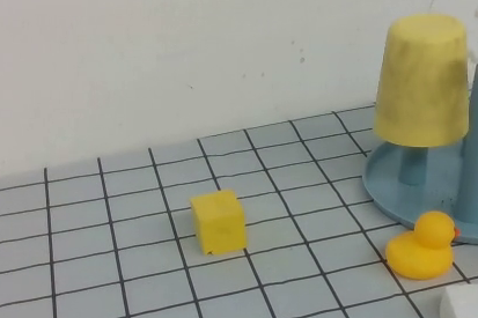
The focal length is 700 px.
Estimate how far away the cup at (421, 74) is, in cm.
54.2
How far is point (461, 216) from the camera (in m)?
0.569
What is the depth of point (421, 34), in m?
0.524
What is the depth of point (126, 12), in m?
0.619
